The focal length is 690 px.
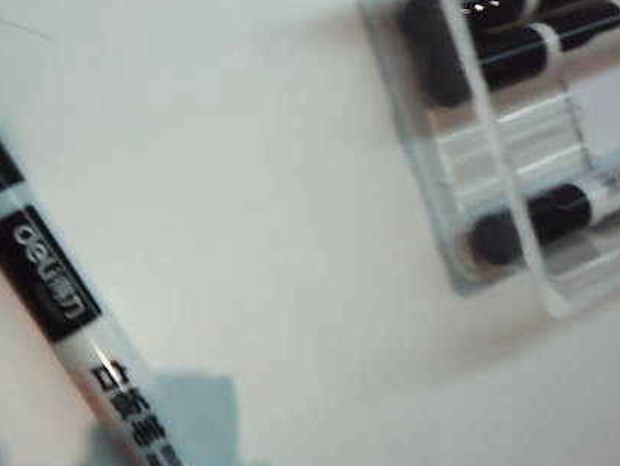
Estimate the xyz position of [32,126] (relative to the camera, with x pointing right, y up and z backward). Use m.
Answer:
(-0.064, 0.025, -0.156)

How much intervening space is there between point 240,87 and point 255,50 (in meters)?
0.011

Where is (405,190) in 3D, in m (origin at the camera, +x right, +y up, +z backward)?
(0.027, 0.012, -0.199)

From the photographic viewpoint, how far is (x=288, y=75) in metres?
0.186

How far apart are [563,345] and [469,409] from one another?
0.040 m

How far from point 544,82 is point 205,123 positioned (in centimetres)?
10.7

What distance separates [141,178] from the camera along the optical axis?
0.166 m

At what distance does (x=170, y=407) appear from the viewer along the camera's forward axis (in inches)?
6.46

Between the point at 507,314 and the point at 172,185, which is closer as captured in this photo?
the point at 172,185

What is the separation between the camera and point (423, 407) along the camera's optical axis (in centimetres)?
19.6

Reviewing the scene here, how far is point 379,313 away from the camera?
0.192 m

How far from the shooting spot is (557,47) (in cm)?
20.3

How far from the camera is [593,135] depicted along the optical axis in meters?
0.224

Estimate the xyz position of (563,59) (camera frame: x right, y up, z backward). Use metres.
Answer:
(0.072, 0.049, -0.205)

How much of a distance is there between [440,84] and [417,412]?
0.092 meters

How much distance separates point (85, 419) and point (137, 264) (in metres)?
0.038

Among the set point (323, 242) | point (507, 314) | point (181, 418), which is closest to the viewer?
point (181, 418)

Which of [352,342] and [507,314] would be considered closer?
[352,342]

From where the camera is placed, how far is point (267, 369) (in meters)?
0.177

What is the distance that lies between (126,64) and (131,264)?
4.9 centimetres

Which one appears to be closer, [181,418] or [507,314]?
[181,418]

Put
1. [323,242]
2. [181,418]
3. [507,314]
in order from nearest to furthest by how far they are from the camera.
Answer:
[181,418], [323,242], [507,314]

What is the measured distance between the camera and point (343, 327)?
0.615 feet
